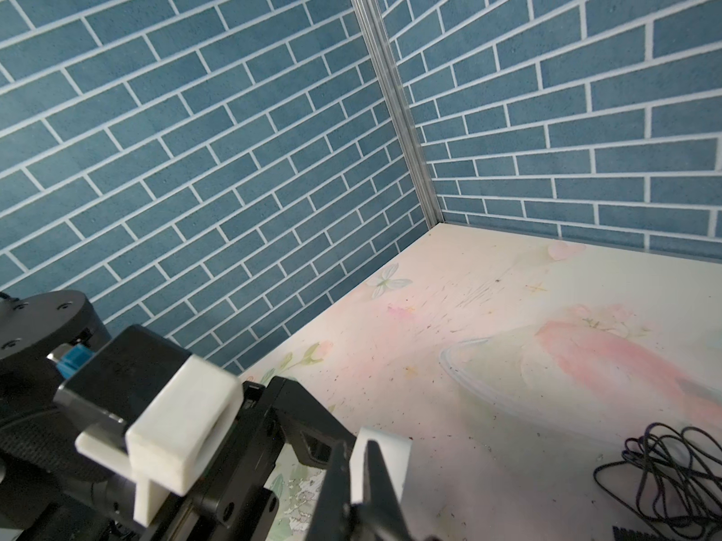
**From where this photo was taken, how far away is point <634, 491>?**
240 millimeters.

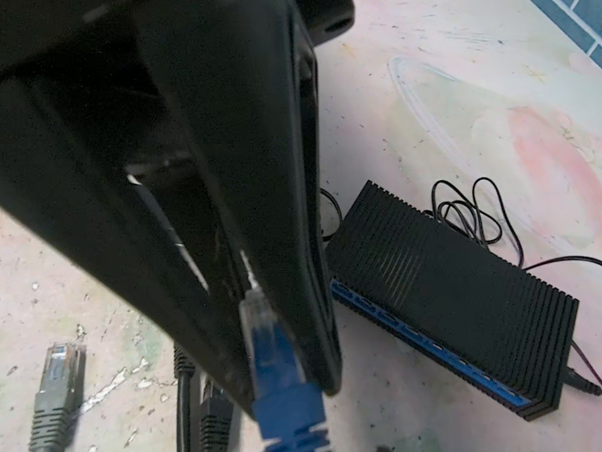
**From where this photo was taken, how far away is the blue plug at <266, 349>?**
91 millimeters.

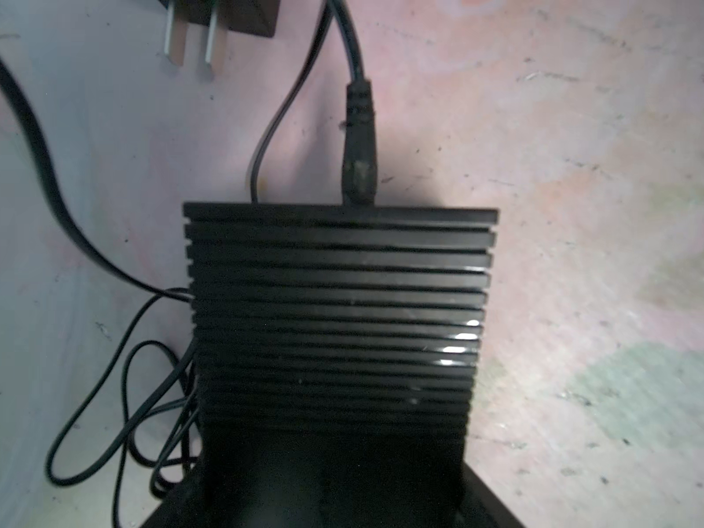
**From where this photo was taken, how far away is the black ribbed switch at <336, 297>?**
64 millimeters.

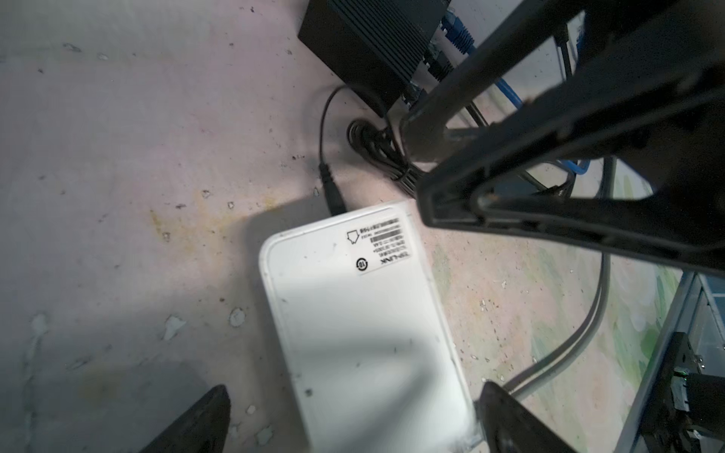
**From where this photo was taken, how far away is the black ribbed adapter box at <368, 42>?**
138 millimeters.

